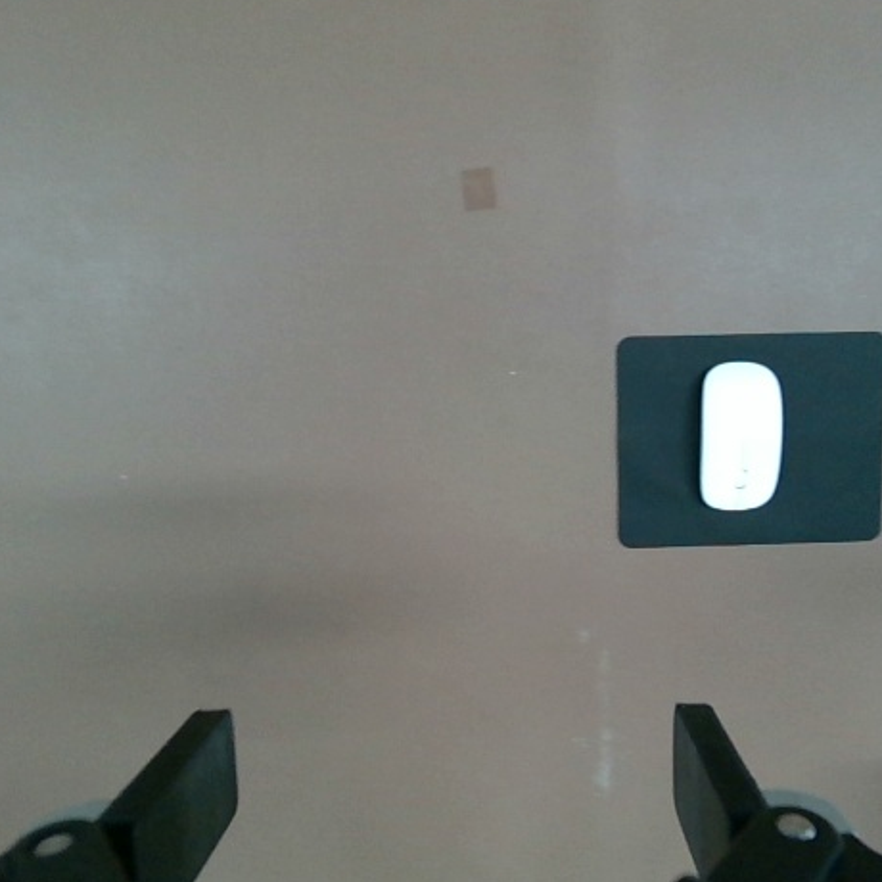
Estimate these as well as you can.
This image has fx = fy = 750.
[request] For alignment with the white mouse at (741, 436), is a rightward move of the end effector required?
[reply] Yes.
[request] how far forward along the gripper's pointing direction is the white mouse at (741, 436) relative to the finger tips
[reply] 402 mm.
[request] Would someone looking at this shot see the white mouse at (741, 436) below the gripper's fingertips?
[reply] No.
